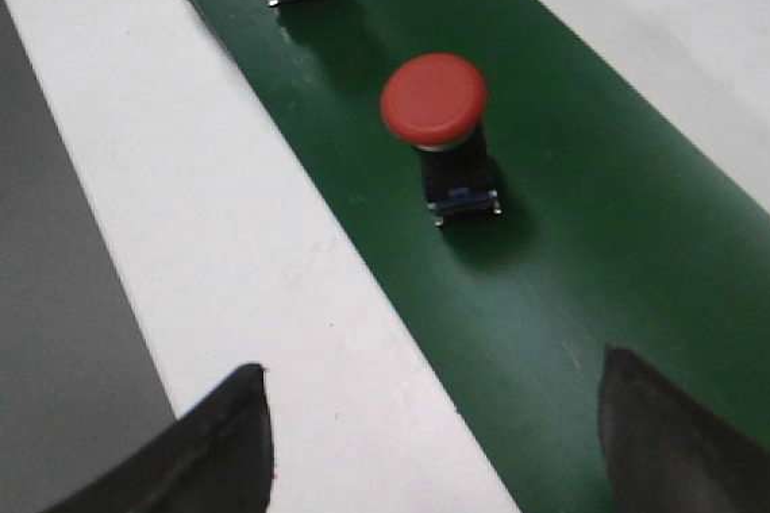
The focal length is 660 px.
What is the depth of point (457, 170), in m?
0.264
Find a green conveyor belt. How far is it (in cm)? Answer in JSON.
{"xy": [626, 242], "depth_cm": 27.4}
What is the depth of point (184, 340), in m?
0.370
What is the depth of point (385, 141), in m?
0.318
